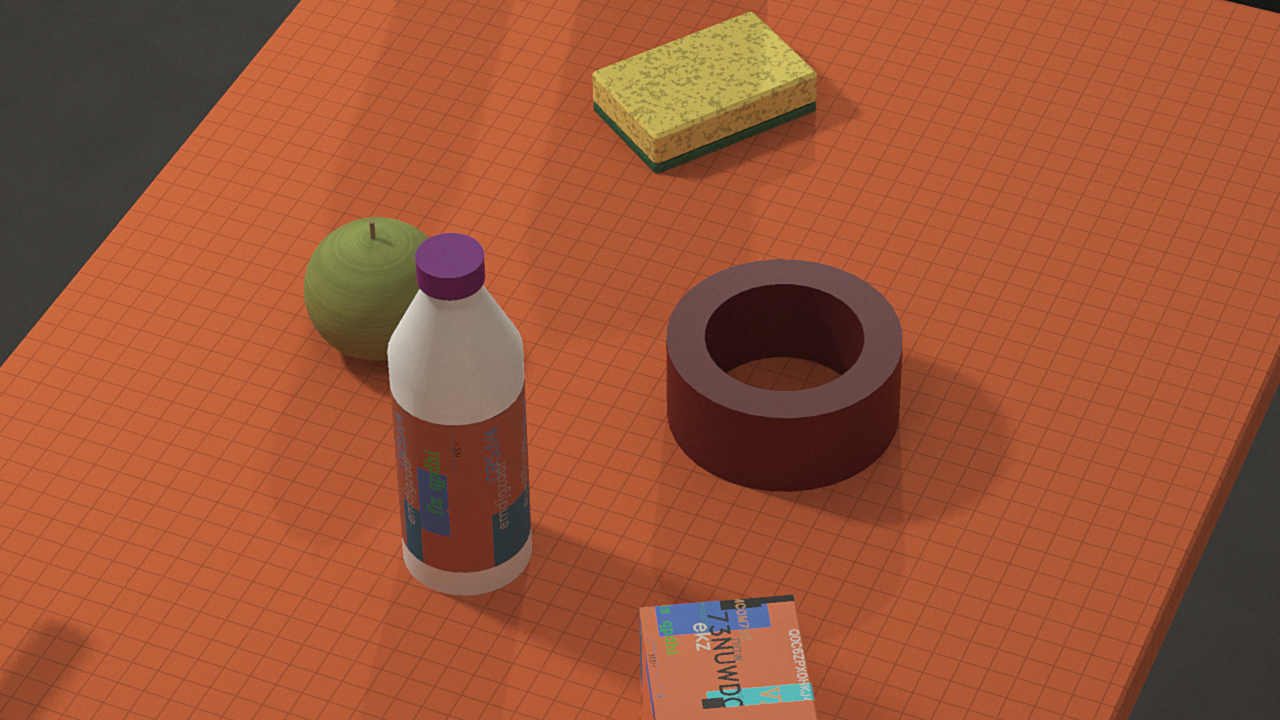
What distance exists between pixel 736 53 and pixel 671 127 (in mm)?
70

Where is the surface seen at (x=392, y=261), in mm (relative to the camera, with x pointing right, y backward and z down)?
(-119, -1801, -47)

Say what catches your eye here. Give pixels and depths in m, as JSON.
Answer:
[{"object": "bottle", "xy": [460, 426], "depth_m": 1.651}, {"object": "sponge", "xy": [704, 92], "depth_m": 1.952}]

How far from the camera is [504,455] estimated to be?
1.674 m

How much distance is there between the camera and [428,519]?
1.695m

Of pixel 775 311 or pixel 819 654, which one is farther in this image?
pixel 775 311

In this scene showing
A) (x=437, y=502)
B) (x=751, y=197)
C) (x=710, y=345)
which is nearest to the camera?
(x=437, y=502)

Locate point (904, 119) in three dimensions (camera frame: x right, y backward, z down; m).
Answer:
(0.139, -1.975, -0.127)

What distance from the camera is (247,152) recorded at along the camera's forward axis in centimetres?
196.2

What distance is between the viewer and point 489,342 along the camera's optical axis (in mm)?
1638

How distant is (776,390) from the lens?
5.979 feet

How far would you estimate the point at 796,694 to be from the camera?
1.468 metres

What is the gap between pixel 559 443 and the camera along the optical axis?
5.895 ft

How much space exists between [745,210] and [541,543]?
259mm

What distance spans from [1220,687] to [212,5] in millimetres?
1161

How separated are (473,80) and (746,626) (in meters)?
0.585

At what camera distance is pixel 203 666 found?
1.692 meters

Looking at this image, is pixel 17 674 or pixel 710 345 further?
pixel 710 345
